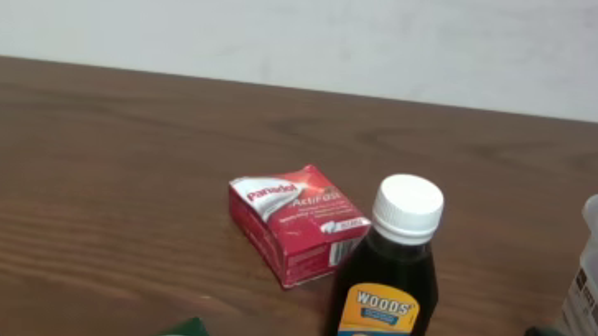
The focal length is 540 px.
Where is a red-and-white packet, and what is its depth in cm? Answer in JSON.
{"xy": [295, 214], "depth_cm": 35.1}
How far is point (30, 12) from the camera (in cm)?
60.7
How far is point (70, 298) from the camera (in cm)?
32.3
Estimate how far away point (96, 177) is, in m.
0.44
